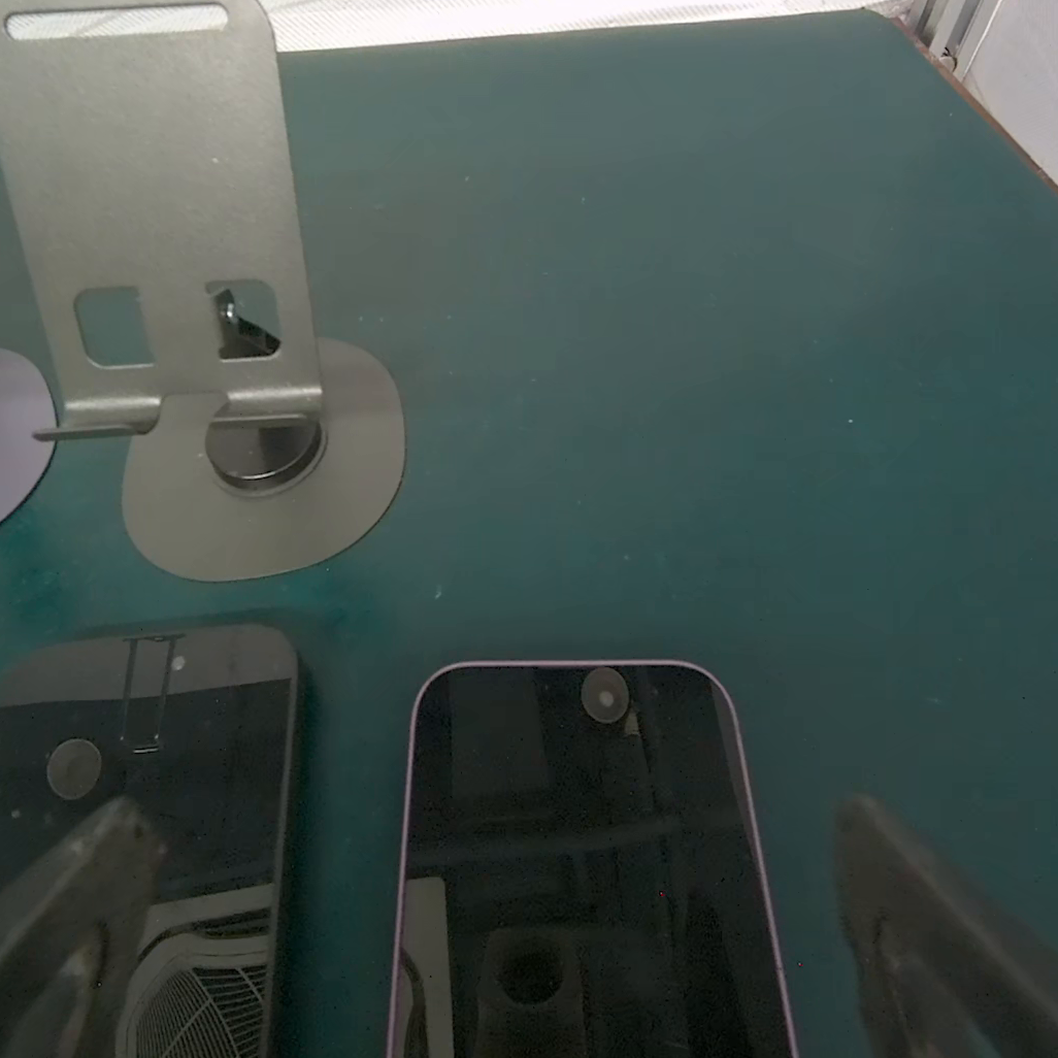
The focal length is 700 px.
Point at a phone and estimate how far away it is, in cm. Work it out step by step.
Pixel: (584, 914)
Edge pixels: (402, 870), (763, 870)
Span in the image = 763 − 402 = 361 px
Physical span ≈ 7.5 cm
Depth = focal length × physical span ÷ span in the image = 700 × 7.5 ÷ 361 = 14.5 cm
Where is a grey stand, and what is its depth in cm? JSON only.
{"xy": [143, 154], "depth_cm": 14.3}
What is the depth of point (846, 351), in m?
0.24
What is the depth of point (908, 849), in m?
0.08
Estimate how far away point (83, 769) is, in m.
0.16
